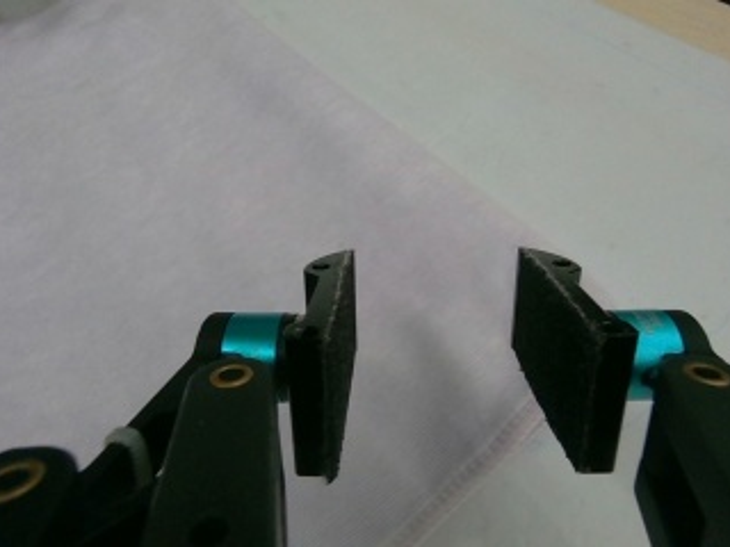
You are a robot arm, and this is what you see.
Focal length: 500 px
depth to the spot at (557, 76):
23.6 centimetres
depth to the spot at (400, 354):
17.0 centimetres
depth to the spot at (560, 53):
24.5 centimetres
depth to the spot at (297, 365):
7.5 centimetres
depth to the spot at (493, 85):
23.8 centimetres
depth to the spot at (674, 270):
17.5 centimetres
